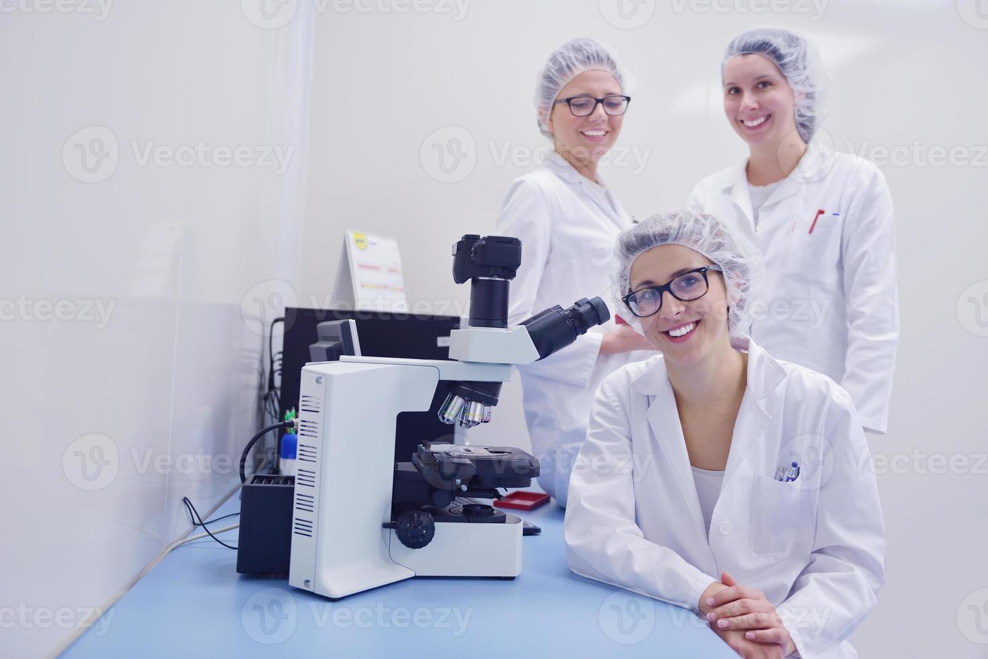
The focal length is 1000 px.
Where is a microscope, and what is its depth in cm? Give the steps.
Pixel: (440, 480)
Edge pixels: (327, 596), (520, 243)
Span in pixels = √((520 - 327)² + (596 - 243)²) = 402 px
Real span ≈ 51.3 cm
Depth = focal length × real span / span in pixels = 1000 × 51.3 / 402 = 127.6 cm
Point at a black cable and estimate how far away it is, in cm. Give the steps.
Pixel: (272, 352)
Edge pixels: (269, 389), (275, 318)
Span in pixels = √((275 - 269)² + (389 - 318)²) = 71 px
Real span ≈ 15.1 cm
Depth = focal length × real span / span in pixels = 1000 × 15.1 / 71 = 212.7 cm
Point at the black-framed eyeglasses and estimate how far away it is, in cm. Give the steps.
Pixel: (675, 288)
Edge pixels: (627, 307), (724, 271)
Span in pixels = √((724 - 627)² + (307 - 271)²) = 103 px
Real span ≈ 14.9 cm
Depth = focal length × real span / span in pixels = 1000 × 14.9 / 103 = 144.7 cm
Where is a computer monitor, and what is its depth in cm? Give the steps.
Pixel: (375, 345)
Edge pixels: (284, 325), (446, 393)
Span in pixels = √((446 - 284)² + (393 - 325)²) = 176 px
Real span ≈ 33.2 cm
Depth = focal length × real span / span in pixels = 1000 × 33.2 / 176 = 188.6 cm
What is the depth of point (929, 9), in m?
2.612
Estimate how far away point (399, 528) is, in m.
1.243
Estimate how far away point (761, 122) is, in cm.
192.9
